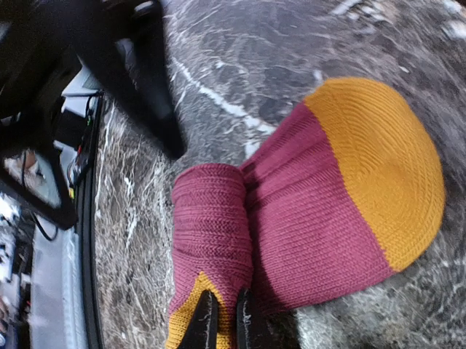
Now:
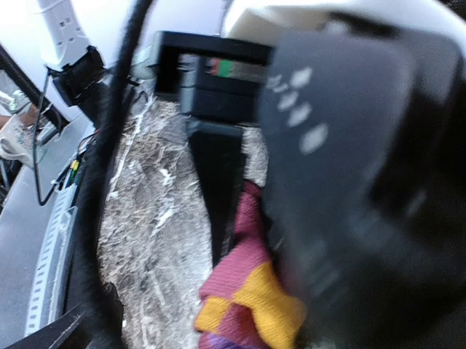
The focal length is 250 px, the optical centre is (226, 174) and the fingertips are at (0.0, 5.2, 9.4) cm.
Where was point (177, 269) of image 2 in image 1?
[147, 278]
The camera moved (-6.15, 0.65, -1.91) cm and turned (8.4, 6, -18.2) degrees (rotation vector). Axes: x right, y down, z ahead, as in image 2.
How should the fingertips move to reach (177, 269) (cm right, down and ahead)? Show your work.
Same point in image 1: (147, 278)
Lens distortion: too large to triangulate
Estimated depth ≈ 16.0 cm
Right of the camera ≈ -3.3 cm
Down from the camera ≈ 6.5 cm
From the fingertips = (right, down, depth) - fingertips = (-3.3, 6.5, 16.0) - (0.0, 5.2, 9.4) = (-3.3, 1.3, 6.6) cm
Between the fingers? no
